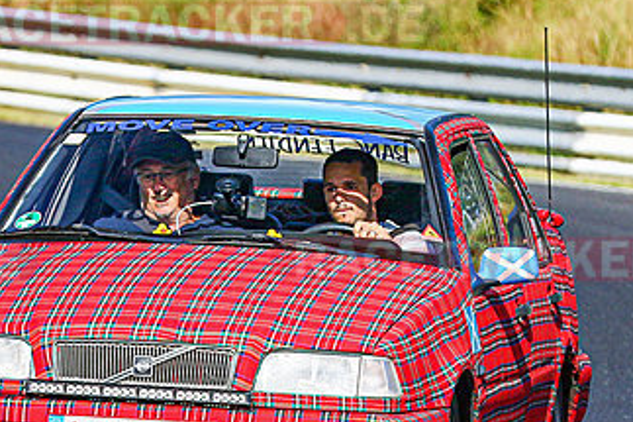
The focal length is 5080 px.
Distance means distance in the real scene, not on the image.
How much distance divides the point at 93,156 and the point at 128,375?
9.35ft

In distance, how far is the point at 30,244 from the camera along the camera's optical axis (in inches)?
692

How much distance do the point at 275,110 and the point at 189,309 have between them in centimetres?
273

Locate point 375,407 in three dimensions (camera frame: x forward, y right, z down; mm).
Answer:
(15777, 182, 608)

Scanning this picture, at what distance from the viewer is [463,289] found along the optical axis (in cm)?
1744

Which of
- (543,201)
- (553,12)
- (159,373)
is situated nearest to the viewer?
(159,373)

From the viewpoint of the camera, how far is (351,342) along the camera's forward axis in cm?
1584

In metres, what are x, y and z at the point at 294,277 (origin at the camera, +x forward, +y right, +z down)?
(16.60, -0.07, 0.22)

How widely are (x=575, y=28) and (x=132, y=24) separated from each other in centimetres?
668

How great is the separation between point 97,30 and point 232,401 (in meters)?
35.9

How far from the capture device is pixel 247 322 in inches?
624

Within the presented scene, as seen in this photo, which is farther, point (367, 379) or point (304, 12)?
point (304, 12)

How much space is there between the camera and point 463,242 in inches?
708

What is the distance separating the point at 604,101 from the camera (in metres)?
45.0

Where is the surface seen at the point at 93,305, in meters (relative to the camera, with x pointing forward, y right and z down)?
(16.06, -0.71, 0.30)

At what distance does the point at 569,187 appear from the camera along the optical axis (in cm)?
4256

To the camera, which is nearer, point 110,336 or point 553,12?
point 110,336

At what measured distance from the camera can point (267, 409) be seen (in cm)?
1567

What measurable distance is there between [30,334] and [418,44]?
41.8 m

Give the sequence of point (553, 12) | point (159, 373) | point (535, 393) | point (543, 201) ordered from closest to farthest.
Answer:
1. point (159, 373)
2. point (535, 393)
3. point (543, 201)
4. point (553, 12)

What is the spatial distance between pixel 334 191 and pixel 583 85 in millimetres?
27659

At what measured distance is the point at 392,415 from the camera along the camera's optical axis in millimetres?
15809

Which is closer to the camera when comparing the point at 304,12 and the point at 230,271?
the point at 230,271
